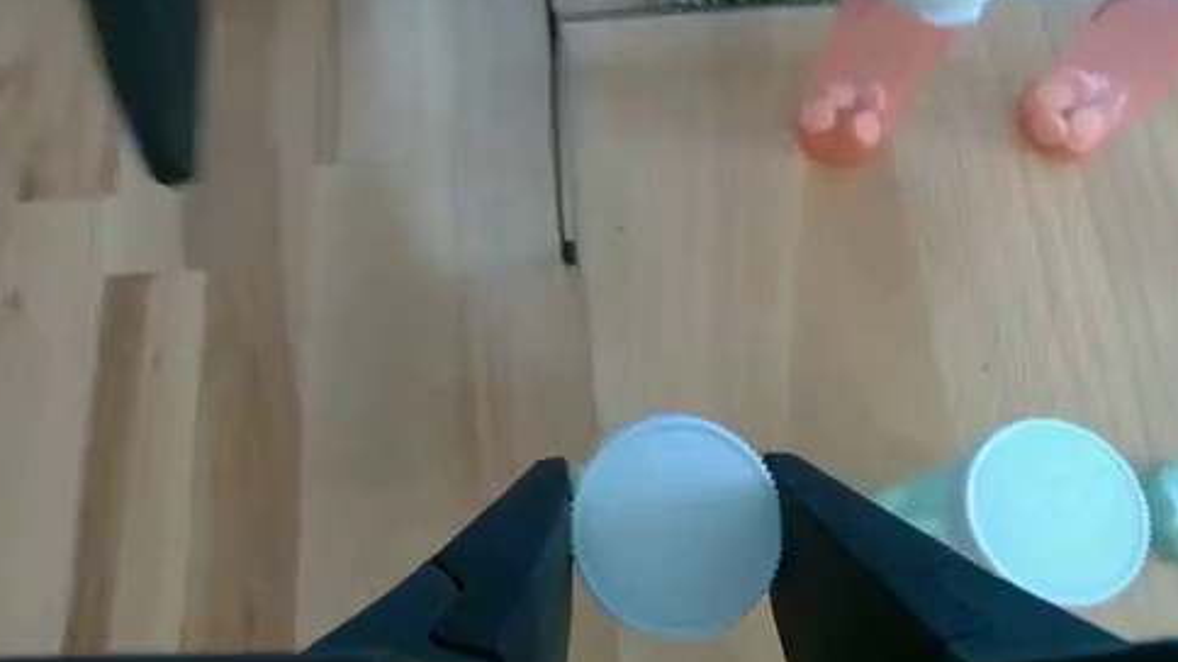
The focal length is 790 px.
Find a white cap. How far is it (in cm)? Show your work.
Position in the image: (677, 539)
Opposite edges: (676, 414), (676, 636)
Span in the image = 636 - 414 = 222 px
Physical span ≈ 2.7 cm
Distance from the camera = focal length · physical span / span in the image = 790 · 2.7 / 222 = 9.6 cm
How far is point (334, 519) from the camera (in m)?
0.315
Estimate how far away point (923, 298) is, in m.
0.191
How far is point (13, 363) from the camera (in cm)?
33.1
